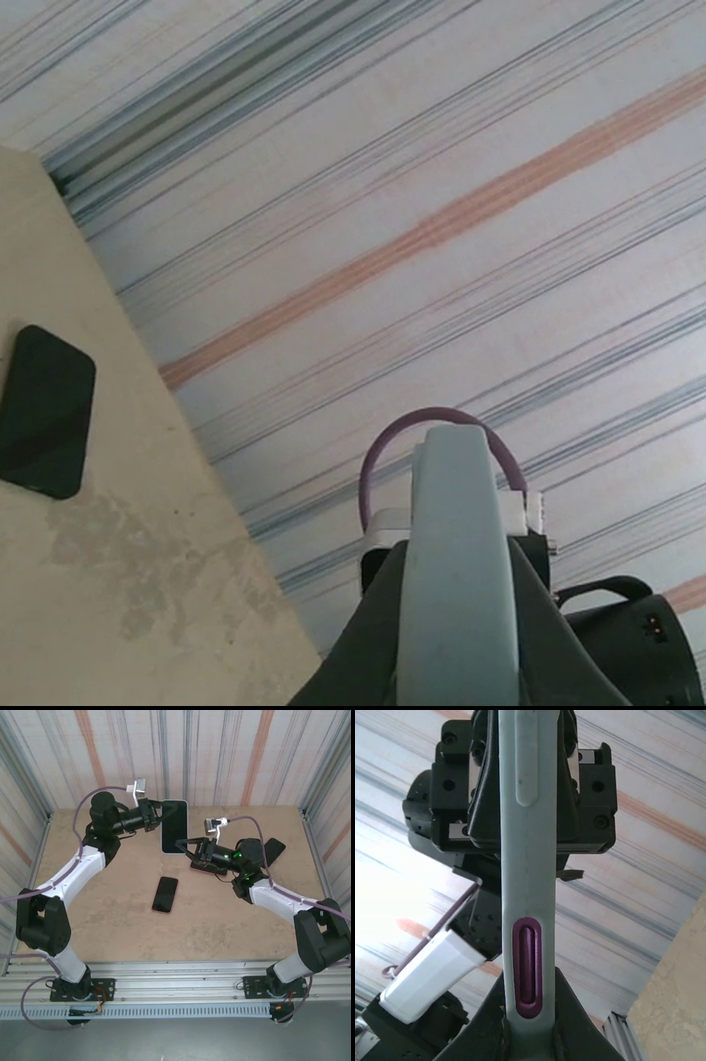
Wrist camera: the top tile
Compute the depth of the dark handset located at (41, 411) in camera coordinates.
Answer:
It's about 49.9 cm away.
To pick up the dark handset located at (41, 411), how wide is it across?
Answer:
Maybe 7.3 cm.
